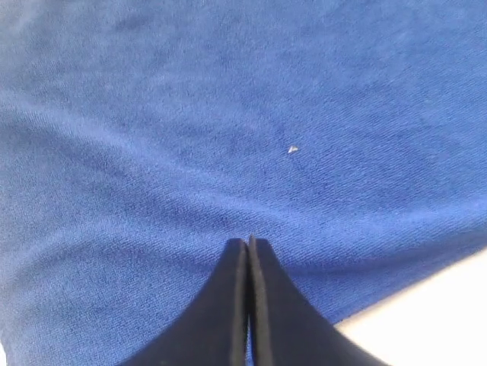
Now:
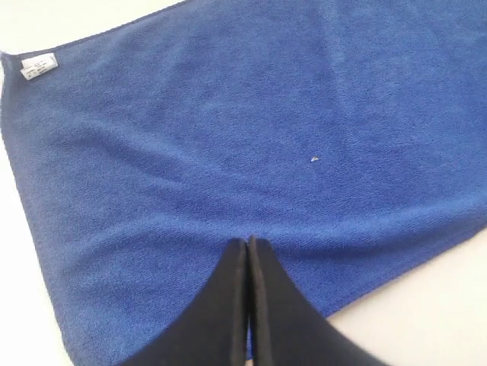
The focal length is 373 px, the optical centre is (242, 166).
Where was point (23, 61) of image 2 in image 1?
out of view
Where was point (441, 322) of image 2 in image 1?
out of view
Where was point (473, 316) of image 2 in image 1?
out of view
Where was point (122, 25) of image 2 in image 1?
out of view
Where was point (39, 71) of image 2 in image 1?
out of view
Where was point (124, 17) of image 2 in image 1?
out of view
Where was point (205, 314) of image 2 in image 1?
on the gripper
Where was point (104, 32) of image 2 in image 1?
out of view
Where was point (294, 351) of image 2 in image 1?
on the gripper
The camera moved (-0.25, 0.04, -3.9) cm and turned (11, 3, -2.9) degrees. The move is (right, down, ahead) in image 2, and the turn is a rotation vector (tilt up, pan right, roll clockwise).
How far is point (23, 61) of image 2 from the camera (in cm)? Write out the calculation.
Same point in image 1: out of view, so can't triangulate
Depth by eye ≈ 32.7 cm
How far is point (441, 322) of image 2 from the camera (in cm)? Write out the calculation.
Same point in image 1: out of view, so can't triangulate
Depth by eye ≈ 22.4 cm
